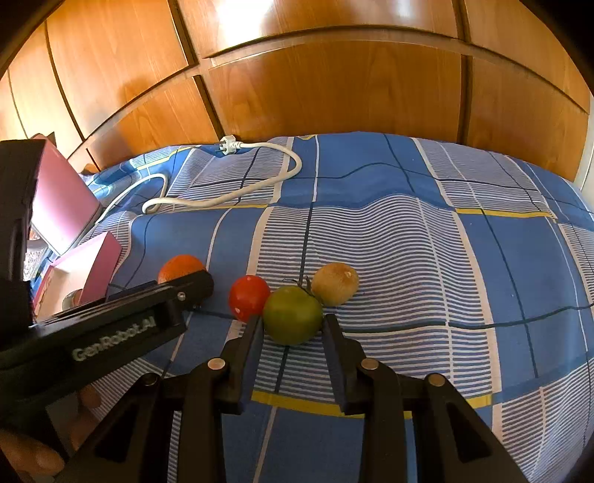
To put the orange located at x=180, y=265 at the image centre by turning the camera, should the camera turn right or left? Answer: Left.
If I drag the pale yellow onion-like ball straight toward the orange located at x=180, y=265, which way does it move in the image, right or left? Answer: Left.
